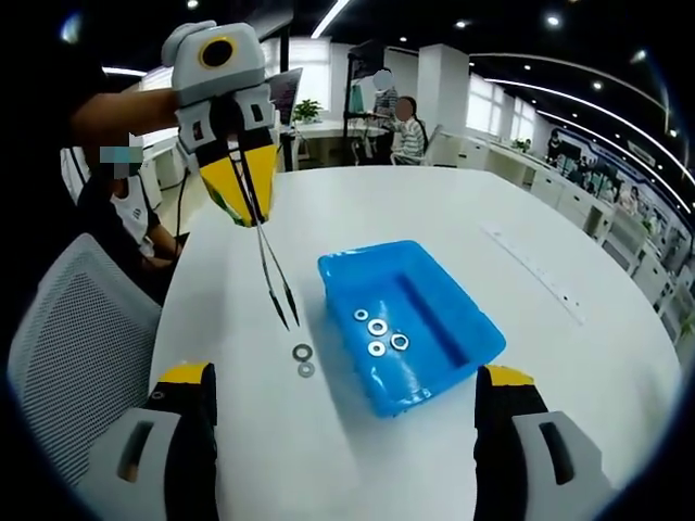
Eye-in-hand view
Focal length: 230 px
The depth of pixel <495, 261> is 13 inches.
Between pixel <373, 198> and pixel <426, 103>, the one lying at greater depth is pixel <426, 103>.
From the lens, pixel <515, 164> is about 96 inches away.
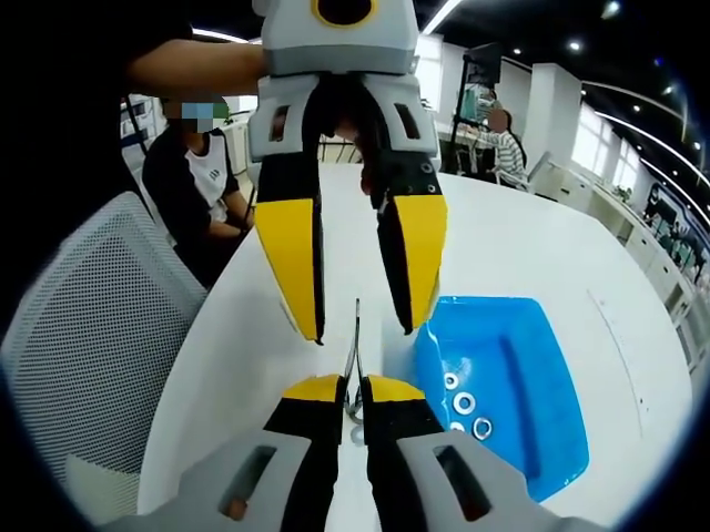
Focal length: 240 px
The depth of pixel <345, 306> is 9 inches.
Between pixel <328, 265> and pixel <225, 297>, the one lying at greater depth is pixel <328, 265>.
From the lens, pixel <388, 290> is about 10 inches away.
